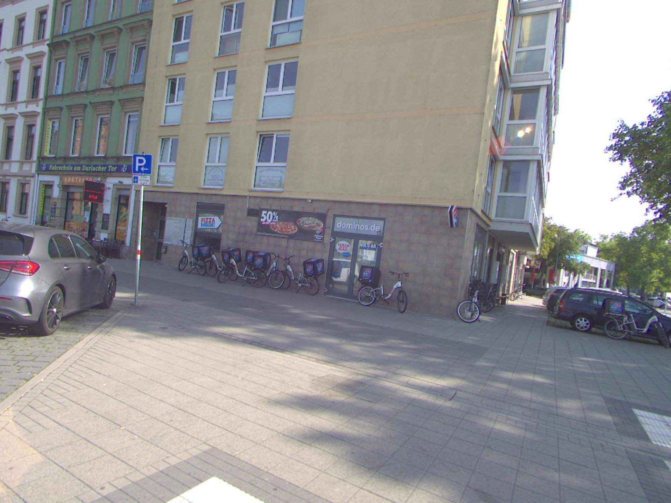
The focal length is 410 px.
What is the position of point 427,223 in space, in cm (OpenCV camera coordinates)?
(285, -83, 1313)

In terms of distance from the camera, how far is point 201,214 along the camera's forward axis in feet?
58.1

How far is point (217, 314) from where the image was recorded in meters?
8.94

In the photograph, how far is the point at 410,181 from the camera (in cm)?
1338

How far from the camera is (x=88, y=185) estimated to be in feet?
64.4

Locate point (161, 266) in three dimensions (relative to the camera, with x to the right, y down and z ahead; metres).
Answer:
(-7.71, 0.66, 17.92)

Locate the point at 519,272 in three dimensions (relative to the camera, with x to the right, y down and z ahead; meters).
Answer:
(15.51, 1.72, 35.91)

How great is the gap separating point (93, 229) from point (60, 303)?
62.8 ft

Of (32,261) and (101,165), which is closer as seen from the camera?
(32,261)

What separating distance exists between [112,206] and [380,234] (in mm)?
14478

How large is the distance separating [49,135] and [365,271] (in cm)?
2181

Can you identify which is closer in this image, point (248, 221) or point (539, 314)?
point (248, 221)

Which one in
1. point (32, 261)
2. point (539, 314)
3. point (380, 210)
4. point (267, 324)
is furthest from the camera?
point (539, 314)

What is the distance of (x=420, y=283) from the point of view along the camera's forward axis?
1314cm

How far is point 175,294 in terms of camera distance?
10.9m

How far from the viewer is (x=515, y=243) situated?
2168 cm

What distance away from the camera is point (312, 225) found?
14986 millimetres

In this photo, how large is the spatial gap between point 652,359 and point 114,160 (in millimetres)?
22185

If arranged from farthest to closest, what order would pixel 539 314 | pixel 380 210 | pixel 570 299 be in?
pixel 539 314, pixel 570 299, pixel 380 210

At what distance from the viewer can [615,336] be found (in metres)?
13.8

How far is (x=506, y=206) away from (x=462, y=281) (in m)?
5.19

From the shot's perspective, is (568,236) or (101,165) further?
(568,236)

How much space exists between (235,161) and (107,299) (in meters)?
9.92
